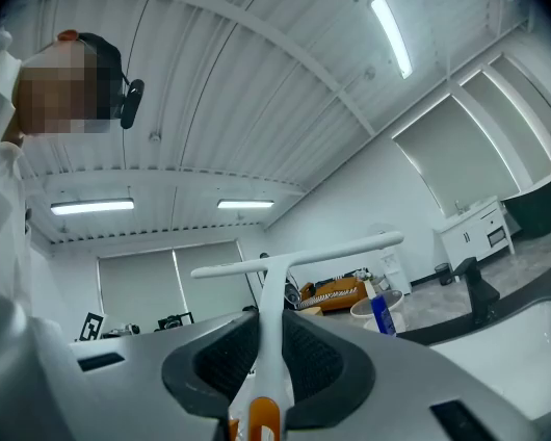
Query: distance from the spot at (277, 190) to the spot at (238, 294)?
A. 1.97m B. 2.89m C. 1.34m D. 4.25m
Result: B
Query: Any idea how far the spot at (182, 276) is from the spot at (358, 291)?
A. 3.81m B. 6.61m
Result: A
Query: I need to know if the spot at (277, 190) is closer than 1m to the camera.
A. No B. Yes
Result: A
